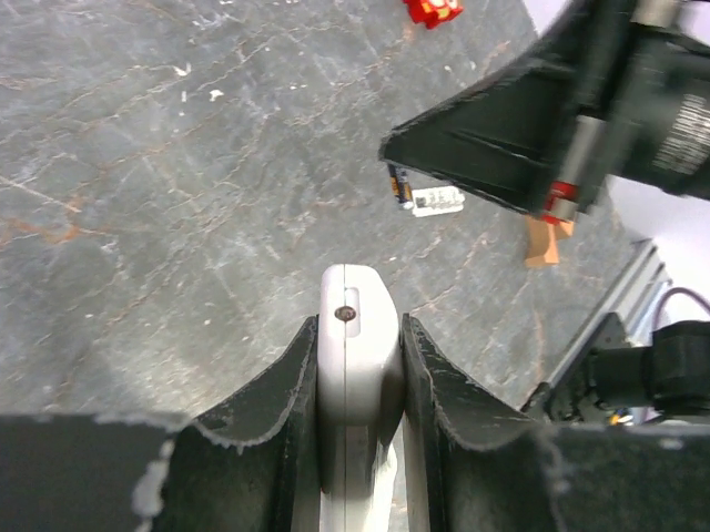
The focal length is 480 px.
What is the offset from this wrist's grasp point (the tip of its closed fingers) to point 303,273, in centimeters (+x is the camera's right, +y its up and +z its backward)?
(-3.9, 1.5, -19.0)

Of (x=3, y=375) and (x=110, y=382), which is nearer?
(x=3, y=375)

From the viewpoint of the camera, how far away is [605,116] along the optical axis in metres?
0.187

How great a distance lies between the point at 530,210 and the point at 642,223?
0.610 m

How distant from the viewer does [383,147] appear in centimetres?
24.2

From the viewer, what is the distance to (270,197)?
0.336m

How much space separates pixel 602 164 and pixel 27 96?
0.290 m

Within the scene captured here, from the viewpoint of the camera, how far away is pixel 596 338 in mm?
539

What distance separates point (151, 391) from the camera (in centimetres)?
26.6

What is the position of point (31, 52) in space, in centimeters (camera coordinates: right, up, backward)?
(-17.8, 11.7, -26.7)

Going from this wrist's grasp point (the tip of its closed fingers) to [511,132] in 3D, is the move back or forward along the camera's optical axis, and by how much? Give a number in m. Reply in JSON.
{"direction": "forward", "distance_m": 0.065}

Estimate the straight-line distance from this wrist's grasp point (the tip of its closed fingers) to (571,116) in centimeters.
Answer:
12.4

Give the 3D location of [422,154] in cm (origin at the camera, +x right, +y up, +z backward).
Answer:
(3.3, 5.5, -23.6)

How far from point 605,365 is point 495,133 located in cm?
38.0

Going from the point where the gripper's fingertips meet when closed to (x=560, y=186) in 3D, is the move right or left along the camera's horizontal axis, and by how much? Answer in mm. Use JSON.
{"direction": "right", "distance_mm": 85}

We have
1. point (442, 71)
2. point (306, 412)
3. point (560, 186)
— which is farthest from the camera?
point (442, 71)

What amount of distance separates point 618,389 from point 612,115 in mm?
391

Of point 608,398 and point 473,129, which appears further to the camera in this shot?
point 608,398

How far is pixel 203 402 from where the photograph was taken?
28.1 cm

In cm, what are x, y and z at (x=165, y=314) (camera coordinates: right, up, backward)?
(-10.9, -2.8, -27.9)

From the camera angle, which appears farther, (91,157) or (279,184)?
(279,184)

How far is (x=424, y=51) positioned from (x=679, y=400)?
0.411m

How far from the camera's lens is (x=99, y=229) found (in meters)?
0.268

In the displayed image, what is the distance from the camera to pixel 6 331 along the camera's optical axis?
0.234 m

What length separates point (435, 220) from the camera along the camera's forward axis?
432 mm

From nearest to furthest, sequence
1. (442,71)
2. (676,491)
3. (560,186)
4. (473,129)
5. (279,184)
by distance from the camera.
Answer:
(676,491) < (560,186) < (473,129) < (279,184) < (442,71)

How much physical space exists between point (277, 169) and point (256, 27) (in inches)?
4.45
